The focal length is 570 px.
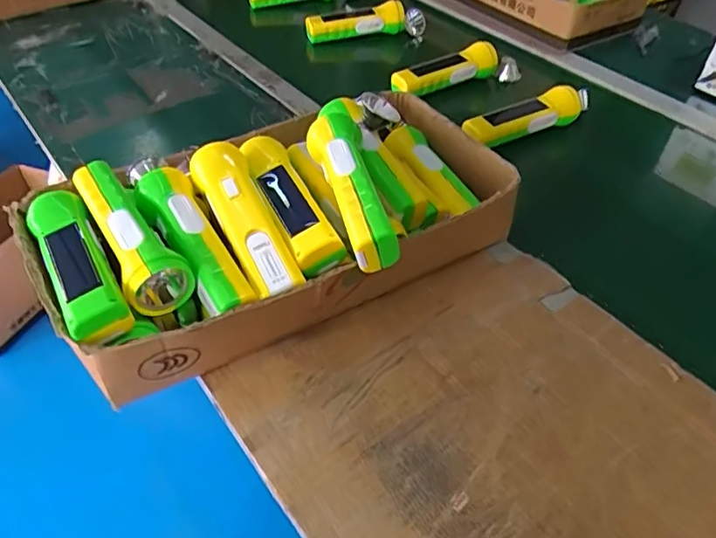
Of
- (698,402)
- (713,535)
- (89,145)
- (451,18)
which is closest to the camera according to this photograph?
(713,535)

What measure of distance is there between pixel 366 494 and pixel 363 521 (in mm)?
20

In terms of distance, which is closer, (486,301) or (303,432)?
(303,432)

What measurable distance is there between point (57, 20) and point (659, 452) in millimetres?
1038

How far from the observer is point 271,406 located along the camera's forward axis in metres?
0.455

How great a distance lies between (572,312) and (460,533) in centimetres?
23.9

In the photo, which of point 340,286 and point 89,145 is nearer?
point 340,286

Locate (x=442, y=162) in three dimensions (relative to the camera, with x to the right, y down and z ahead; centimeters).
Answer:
(9.2, -11.6, 61.6)

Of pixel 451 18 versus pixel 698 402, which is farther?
pixel 451 18

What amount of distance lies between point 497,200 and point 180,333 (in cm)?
30.7

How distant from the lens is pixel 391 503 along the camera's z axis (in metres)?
0.403

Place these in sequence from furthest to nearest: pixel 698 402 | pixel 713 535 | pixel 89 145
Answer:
pixel 89 145 > pixel 698 402 > pixel 713 535

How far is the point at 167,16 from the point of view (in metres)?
0.995

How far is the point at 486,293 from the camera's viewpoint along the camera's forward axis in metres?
0.546

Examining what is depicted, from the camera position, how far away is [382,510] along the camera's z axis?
1.310 feet

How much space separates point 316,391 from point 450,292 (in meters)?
0.164

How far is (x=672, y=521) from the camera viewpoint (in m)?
0.401

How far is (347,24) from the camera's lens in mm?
954

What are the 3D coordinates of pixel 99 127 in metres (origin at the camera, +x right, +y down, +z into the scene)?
(-0.343, -0.187, 0.750)

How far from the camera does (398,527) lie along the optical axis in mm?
392

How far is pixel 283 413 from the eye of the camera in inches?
17.79

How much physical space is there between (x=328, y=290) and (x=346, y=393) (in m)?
0.086

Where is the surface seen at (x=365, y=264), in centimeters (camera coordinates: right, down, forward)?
(0.6, -0.4, 45.6)
